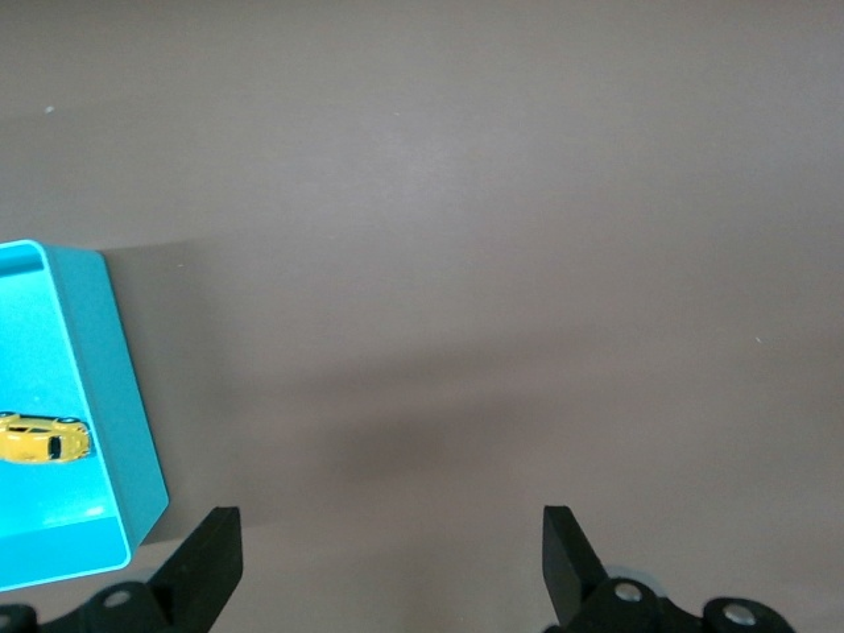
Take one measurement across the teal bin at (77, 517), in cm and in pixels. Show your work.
Actual size ≈ 32.2 cm
Edge pixels: (83, 251), (83, 574)
Apparent size = 574 − 251 = 323 px
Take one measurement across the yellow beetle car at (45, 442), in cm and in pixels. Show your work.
Actual size ≈ 4.9 cm
Edge pixels: (45, 417), (45, 462)
Apparent size = 462 − 417 = 45 px
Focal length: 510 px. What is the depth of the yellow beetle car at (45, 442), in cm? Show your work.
Distance from the camera = focal length × actual size ÷ apparent size = 510 × 4.9 ÷ 45 = 55.5 cm
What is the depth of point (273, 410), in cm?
58.2
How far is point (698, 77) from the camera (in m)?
0.538
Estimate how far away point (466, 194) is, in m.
0.550
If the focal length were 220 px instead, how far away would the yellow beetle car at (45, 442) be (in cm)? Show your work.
Distance from the camera = focal length × actual size ÷ apparent size = 220 × 4.9 ÷ 45 = 24.0 cm
